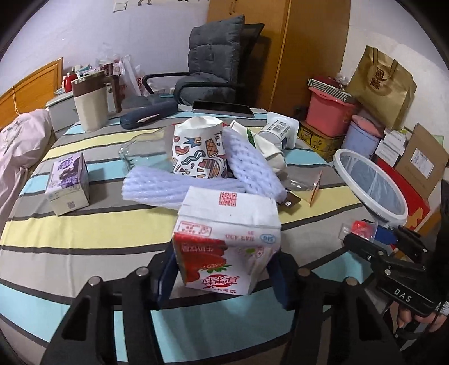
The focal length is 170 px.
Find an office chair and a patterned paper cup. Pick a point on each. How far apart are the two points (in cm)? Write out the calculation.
Office chair: at (215, 61), depth: about 50.7 cm
Patterned paper cup: at (196, 148), depth: about 15.2 cm
Difference across the image: about 45.4 cm
Depth difference = 50.7 - 15.2 = 35.5 cm
Total distance = sqrt(difference across the image^2 + depth difference^2) = sqrt(45.4^2 + 35.5^2) = 57.6 cm
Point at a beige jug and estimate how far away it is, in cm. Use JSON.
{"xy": [89, 103], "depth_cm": 24.6}
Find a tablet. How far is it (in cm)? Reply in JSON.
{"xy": [221, 107], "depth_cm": 41.6}
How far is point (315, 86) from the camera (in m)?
0.609
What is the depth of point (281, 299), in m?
0.068
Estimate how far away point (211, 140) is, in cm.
15.3
